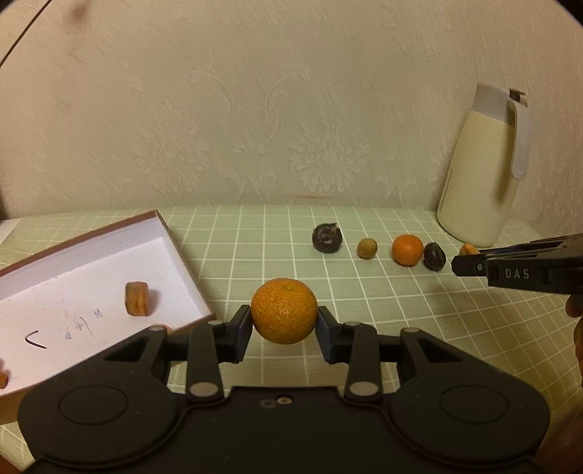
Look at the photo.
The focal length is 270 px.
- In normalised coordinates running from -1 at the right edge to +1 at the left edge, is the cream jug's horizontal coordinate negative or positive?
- negative
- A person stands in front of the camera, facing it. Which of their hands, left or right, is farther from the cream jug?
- right
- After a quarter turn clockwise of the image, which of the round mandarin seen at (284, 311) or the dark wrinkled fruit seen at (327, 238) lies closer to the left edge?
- the round mandarin
